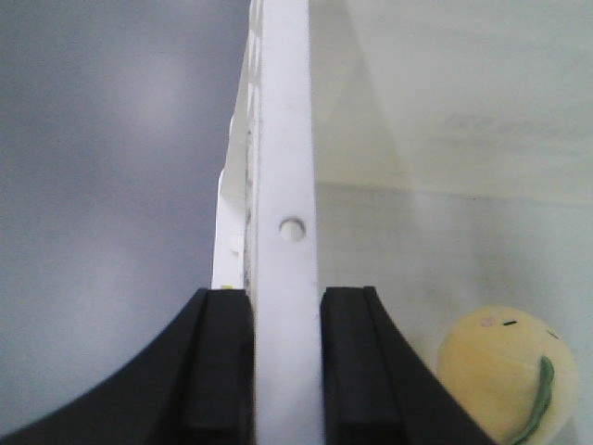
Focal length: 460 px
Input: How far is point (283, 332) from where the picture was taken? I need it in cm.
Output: Approximately 9.3 cm.
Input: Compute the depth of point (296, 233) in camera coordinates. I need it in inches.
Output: About 4.1 in.
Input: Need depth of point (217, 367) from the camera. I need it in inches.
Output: It's roughly 3.3 in from the lens.
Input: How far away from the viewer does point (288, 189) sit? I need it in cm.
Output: 10.7 cm.
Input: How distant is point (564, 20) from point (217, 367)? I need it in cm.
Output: It's about 24.7 cm.
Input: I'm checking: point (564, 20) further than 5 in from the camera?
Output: Yes
